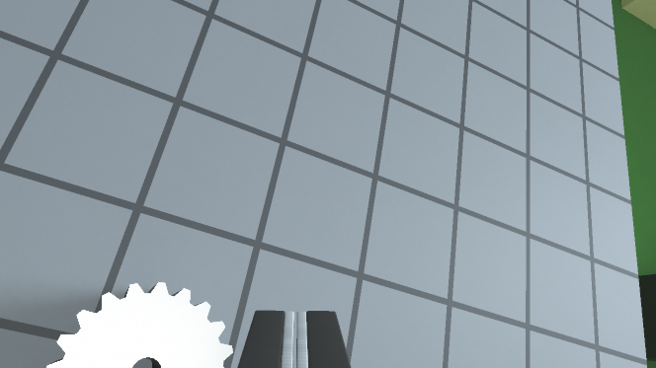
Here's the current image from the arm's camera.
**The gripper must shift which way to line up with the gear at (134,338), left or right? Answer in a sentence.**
Compared with the jaws, the gear at (134,338) is off to the left.

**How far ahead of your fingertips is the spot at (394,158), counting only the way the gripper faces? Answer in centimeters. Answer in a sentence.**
Projected onto the approach axis, the distance from the fingertips to the spot at (394,158) comes to 6.2 cm.

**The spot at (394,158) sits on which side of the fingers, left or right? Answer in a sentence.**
Relative to the gripper, the spot at (394,158) is on the right.

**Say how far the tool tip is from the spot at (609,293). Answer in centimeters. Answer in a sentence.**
The straight-line distance between the gripper tips and the spot at (609,293) is 15.7 cm.

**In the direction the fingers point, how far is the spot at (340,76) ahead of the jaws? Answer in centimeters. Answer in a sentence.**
To be level with the spot at (340,76), the gripper must still advance 6.9 cm.

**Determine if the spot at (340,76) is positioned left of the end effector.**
No

